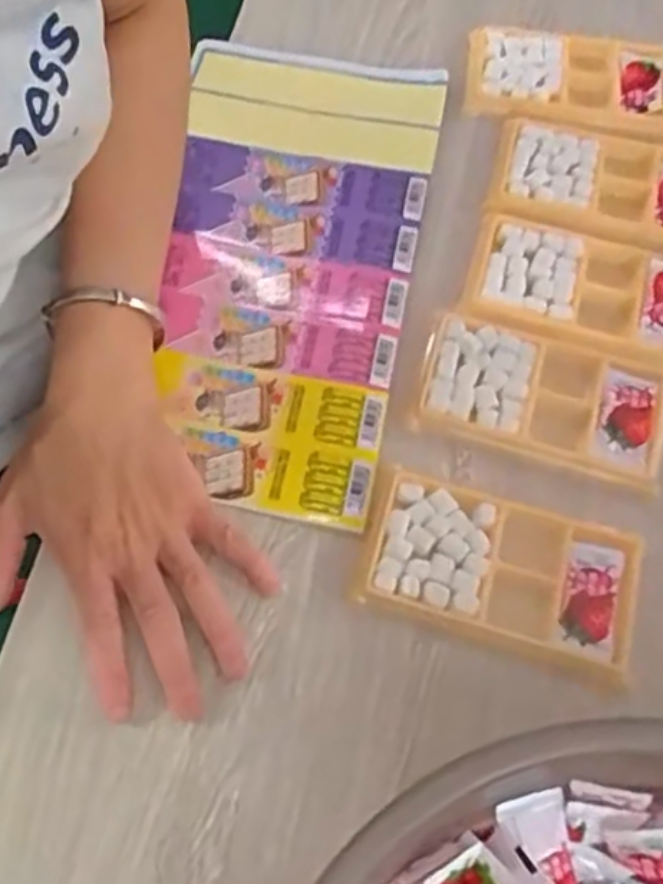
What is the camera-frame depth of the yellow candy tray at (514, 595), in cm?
40.2
